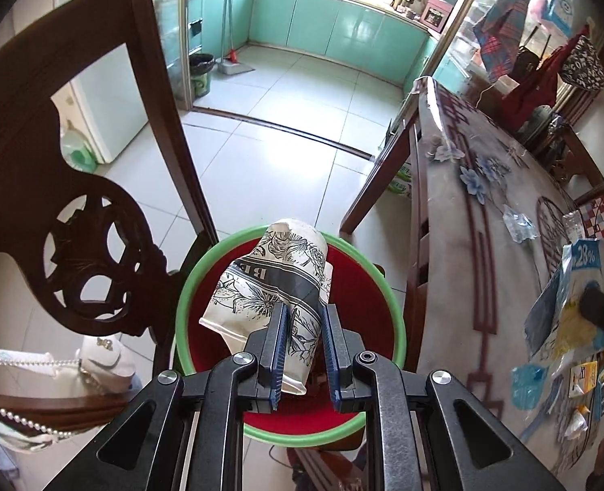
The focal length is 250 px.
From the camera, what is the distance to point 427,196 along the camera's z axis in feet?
0.971

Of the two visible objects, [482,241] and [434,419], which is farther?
[482,241]

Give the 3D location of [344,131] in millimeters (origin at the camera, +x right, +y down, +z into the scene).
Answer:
(271, -719, 1440)

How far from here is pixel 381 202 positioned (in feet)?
3.968

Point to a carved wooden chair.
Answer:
(85, 228)

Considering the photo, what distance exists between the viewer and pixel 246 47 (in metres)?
1.882

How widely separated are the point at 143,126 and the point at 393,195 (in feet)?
5.033

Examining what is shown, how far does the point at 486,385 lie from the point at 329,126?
5.072 ft

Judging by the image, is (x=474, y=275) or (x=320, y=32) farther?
(x=320, y=32)

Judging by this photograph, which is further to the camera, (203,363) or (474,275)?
(203,363)

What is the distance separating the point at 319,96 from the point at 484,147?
61.09 inches

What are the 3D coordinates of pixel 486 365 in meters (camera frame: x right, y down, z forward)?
(0.182, 0.119, 0.173)

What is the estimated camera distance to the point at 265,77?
1.613m

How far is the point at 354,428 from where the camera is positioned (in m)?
0.189

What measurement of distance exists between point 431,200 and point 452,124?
213 millimetres

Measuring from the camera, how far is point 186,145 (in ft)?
0.934

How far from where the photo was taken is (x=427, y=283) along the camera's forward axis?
0.250m

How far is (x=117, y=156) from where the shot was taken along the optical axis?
104.4 cm
